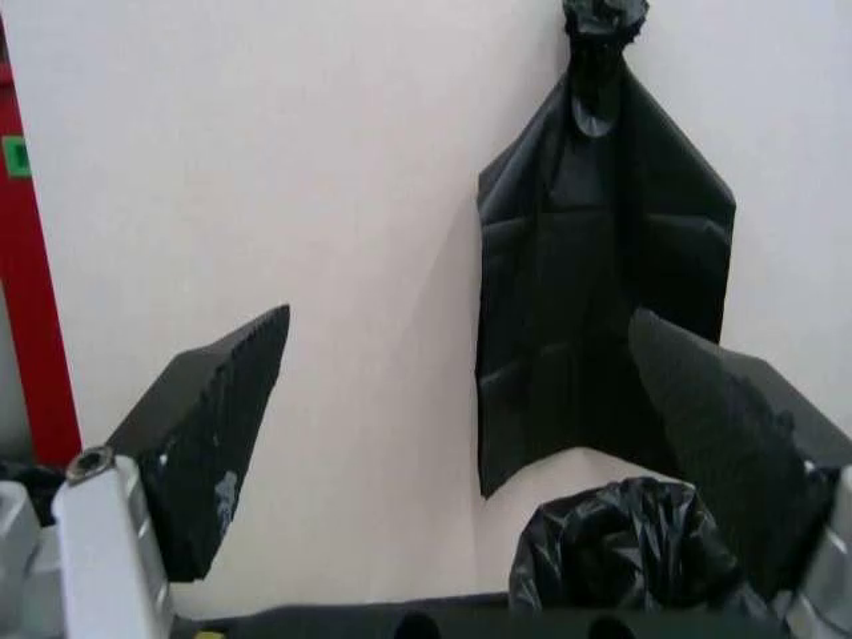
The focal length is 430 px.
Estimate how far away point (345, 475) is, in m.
0.53
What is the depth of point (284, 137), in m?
0.45
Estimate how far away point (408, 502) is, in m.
0.55
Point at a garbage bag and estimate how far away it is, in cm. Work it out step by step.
Pixel: (607, 216)
Opposite edges: (483, 247), (730, 250)
Apparent size = sqrt((730 - 483)^2 + (250 - 247)^2) = 247 px
Actual size ≈ 26.1 cm
Distance = focal length * actual size / apparent size = 430 * 26.1 / 247 = 45.4 cm
